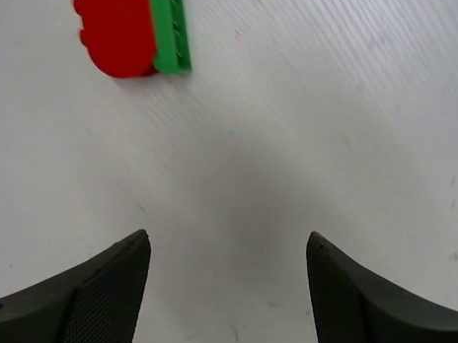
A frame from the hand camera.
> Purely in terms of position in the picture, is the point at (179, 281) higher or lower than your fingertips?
lower
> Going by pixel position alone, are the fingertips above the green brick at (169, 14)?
no
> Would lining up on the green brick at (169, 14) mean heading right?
no
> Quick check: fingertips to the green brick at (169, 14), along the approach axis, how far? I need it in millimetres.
112 millimetres
